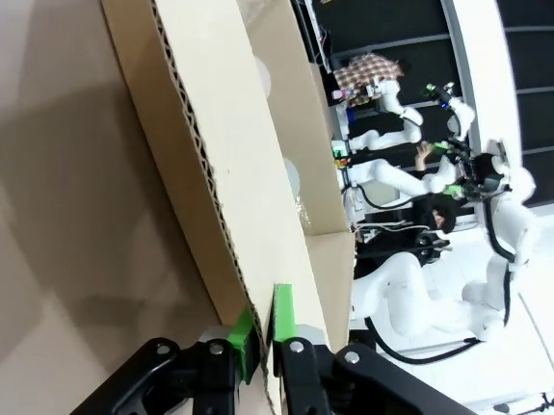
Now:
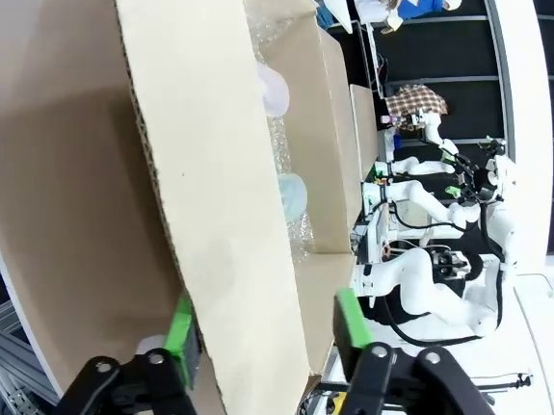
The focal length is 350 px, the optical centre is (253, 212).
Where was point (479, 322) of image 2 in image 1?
[484, 327]
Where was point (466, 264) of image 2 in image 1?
[449, 242]
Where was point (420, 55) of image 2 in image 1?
[364, 22]
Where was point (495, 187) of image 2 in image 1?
[502, 175]
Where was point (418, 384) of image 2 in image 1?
on the gripper
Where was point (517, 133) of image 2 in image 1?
[476, 90]
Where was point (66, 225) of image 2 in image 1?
out of view
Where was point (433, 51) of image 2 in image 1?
[377, 16]
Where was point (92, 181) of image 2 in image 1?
out of view
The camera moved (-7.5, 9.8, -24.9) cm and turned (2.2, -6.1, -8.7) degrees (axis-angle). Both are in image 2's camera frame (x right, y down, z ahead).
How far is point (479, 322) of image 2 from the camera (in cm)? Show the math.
Match in image 1: (484, 327)
Lens distortion: too large to triangulate
Depth by eye ≈ 101.0 cm
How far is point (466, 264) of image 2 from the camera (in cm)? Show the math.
Match in image 1: (449, 242)
Lens distortion: too large to triangulate
Depth by eye ≈ 191.8 cm
